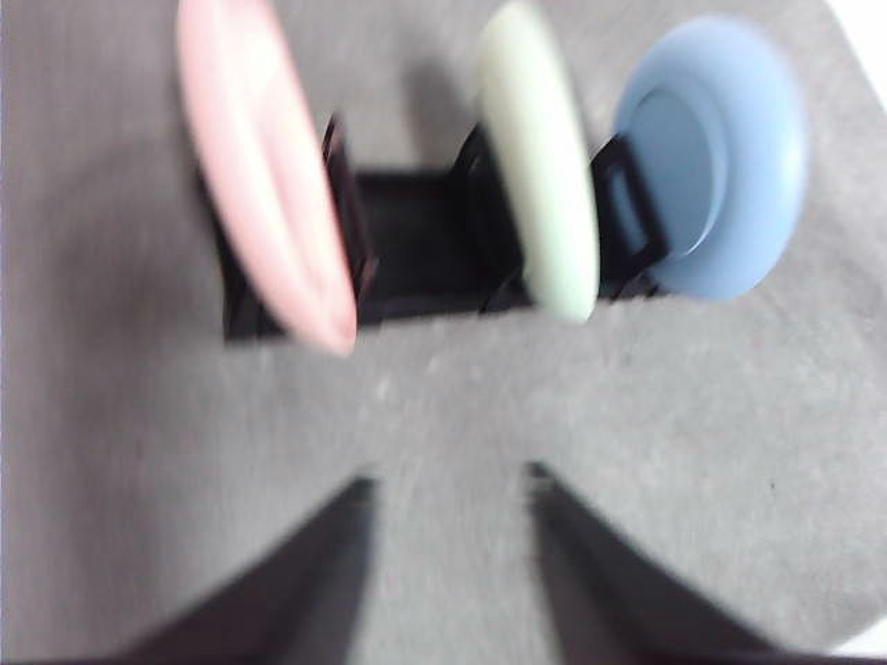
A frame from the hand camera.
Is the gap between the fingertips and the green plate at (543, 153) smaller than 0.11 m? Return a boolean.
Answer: false
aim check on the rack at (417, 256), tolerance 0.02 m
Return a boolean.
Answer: false
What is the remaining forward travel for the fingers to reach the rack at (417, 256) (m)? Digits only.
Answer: 0.348
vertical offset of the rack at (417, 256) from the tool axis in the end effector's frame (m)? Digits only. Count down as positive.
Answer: 0.038
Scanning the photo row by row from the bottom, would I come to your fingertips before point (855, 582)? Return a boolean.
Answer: false
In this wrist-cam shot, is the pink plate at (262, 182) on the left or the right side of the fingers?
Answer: left
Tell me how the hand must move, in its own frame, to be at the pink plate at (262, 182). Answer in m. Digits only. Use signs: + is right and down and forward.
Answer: [-0.075, -0.040, 0.144]
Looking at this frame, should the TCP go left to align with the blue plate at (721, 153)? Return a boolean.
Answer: false
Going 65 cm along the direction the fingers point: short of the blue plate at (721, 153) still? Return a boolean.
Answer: false
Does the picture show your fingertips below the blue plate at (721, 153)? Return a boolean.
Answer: true
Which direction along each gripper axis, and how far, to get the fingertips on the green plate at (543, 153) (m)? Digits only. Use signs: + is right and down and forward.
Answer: [0.045, -0.045, 0.227]
